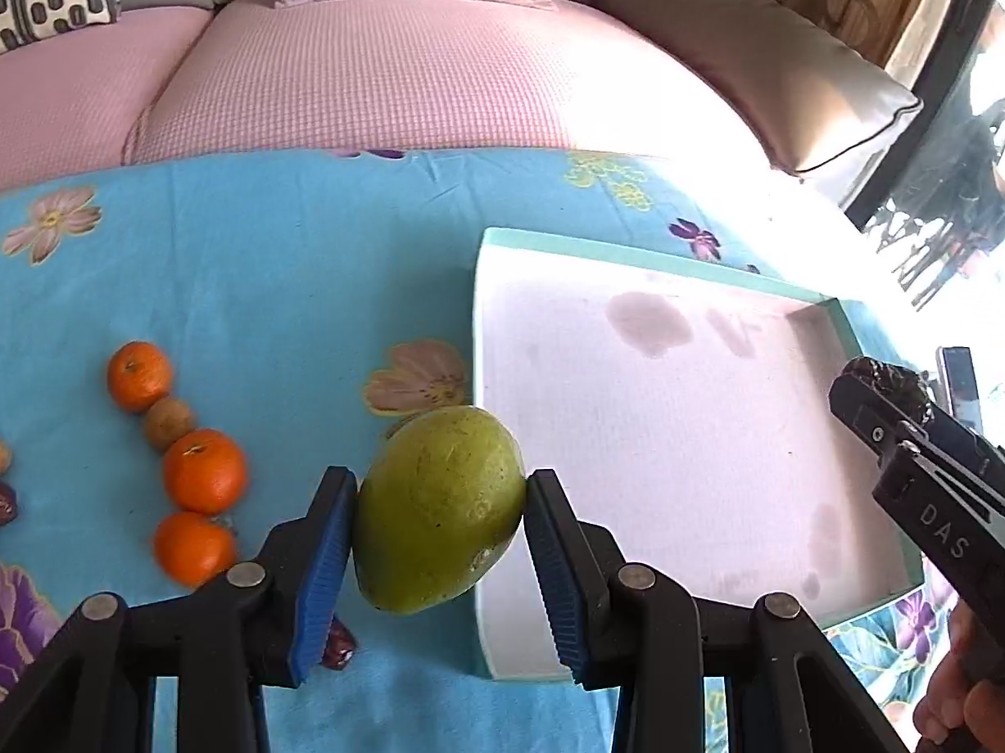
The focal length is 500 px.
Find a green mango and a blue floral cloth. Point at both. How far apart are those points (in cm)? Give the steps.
Green mango: pixel (439, 520), depth ≈ 10.0 cm
Blue floral cloth: pixel (279, 295), depth ≈ 27.6 cm
Gap across the image ≈ 11.1 cm
Depth gap = 27.6 - 10.0 = 17.6 cm
Straight-line distance = √(gap across the image² + depth gap²) = √(11.1² + 17.6²) = 20.8 cm
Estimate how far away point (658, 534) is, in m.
0.219
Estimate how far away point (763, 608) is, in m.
0.063
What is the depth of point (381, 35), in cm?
48.7
